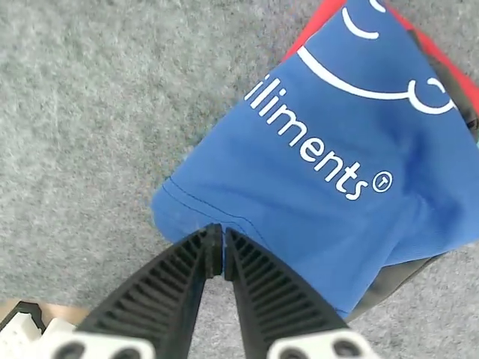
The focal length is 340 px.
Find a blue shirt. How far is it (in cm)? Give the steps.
Pixel: (343, 164)
Edges: (249, 93), (401, 262)
Apparent size = sqrt((401 - 249)^2 + (262 - 93)^2) = 227 px
Actual size ≈ 13.6 cm
Distance = focal length * actual size / apparent size = 340 * 13.6 / 227 = 20.4 cm
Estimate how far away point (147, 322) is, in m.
0.083
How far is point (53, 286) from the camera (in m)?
0.258
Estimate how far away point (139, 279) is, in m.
0.097
